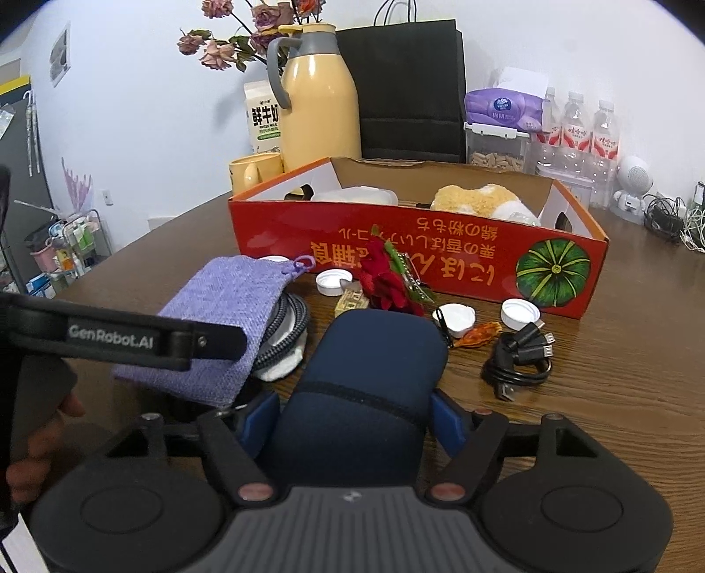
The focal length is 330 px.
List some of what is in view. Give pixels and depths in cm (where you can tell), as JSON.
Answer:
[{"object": "red artificial flower", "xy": [388, 282], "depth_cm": 20.8}, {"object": "yellow thermos jug", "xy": [317, 110], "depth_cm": 43.9}, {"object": "braided cable coil", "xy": [282, 339]}, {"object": "navy zip case", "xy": [365, 378], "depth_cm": 13.2}]

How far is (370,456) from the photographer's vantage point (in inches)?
4.41

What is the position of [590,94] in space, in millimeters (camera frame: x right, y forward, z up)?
(465, 401, 440)

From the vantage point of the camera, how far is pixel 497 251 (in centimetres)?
21.8

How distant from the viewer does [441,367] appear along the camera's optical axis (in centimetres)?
14.9

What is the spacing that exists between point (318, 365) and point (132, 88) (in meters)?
1.399

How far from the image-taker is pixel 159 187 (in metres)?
1.034

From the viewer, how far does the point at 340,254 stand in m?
0.273

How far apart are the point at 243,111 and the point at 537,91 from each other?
0.735m

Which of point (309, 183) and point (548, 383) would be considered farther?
point (309, 183)

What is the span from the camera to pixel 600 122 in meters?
0.407

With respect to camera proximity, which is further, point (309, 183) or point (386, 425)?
point (309, 183)

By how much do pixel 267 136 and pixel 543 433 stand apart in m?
0.682

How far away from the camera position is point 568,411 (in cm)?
15.7

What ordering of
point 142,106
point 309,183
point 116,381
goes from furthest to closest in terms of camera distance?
point 142,106
point 309,183
point 116,381

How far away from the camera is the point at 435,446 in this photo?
0.470 ft

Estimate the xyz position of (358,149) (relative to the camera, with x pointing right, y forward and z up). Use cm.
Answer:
(0.7, 51.5, 29.2)

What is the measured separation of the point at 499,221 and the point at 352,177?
305 millimetres
